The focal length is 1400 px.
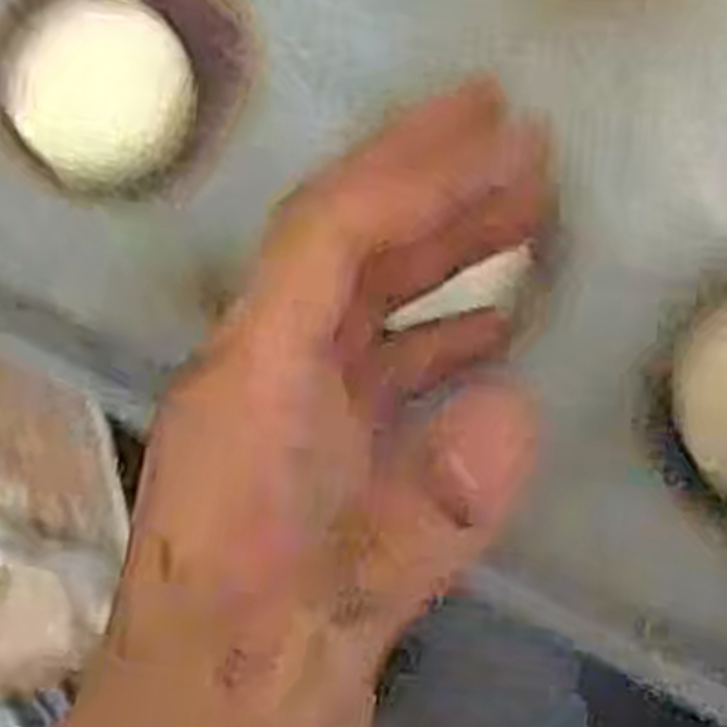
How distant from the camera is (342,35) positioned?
0.46 metres

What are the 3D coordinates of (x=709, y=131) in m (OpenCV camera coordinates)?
(0.109, -0.073, 0.431)

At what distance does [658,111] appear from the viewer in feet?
1.43

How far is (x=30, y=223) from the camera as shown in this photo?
1.581 feet

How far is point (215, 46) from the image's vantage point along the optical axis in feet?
1.50

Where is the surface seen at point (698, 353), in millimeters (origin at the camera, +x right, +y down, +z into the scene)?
(102, -3, 421)

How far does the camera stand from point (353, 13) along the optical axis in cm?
46.0

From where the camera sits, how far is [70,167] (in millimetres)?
449

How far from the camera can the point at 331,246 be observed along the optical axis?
0.27 meters

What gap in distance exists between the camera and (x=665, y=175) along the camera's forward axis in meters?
0.44

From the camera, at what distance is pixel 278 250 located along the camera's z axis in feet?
0.90

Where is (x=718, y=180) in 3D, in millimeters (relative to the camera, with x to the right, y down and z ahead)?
(111, -57, 430)
